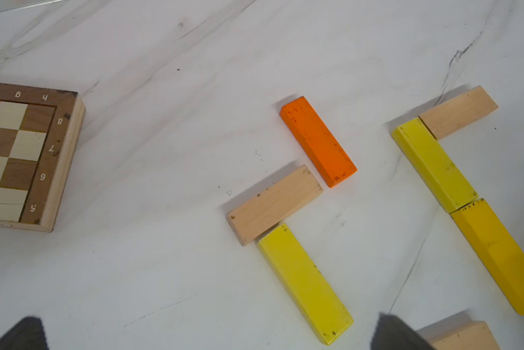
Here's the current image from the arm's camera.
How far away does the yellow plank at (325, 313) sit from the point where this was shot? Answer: approx. 27.3 cm
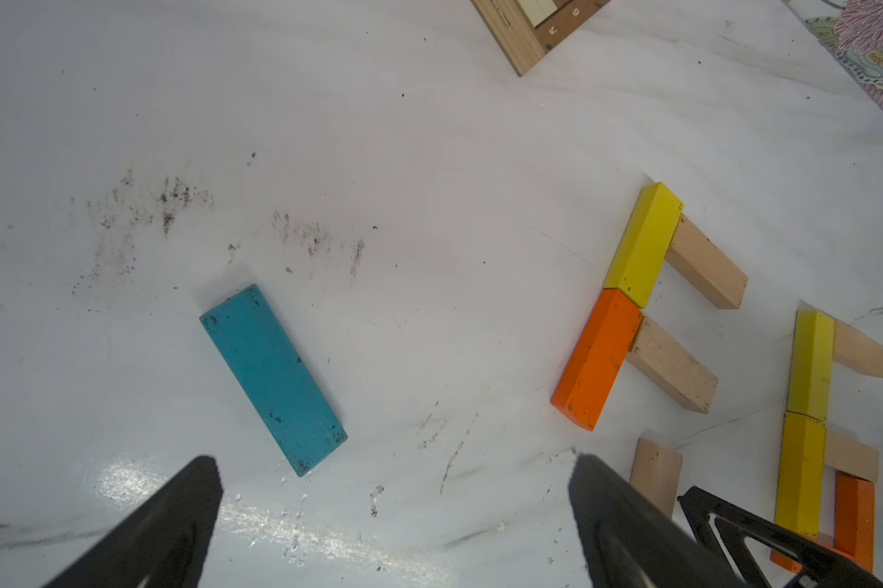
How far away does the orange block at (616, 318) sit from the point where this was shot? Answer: approx. 25.6 cm
